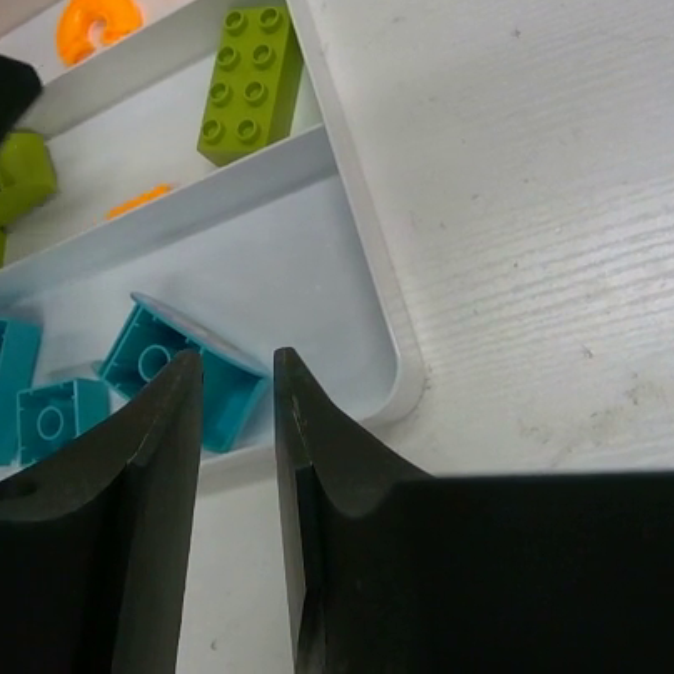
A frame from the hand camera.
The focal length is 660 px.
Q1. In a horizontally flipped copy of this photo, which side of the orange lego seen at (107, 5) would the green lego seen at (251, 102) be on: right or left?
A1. Left

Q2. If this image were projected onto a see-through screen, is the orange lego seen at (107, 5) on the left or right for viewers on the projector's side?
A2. Left

